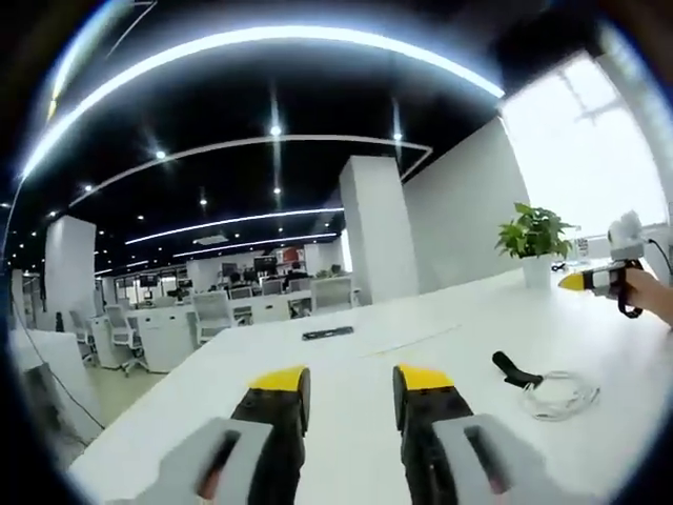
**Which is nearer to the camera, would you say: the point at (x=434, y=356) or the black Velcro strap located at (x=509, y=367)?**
The black Velcro strap located at (x=509, y=367).

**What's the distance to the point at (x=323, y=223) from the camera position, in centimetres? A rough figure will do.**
560 cm.

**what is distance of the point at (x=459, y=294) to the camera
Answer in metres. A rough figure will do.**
0.93 m.

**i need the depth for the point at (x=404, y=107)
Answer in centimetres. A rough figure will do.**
212 cm.

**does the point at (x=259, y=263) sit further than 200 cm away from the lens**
Yes.

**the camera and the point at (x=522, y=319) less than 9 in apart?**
No.

